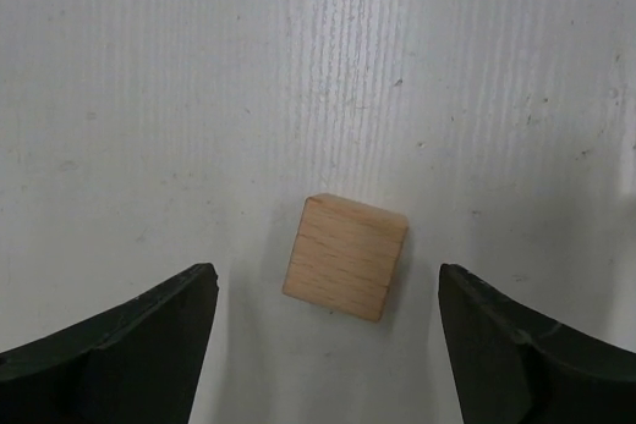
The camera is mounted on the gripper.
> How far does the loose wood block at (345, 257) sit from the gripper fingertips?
0.017 m
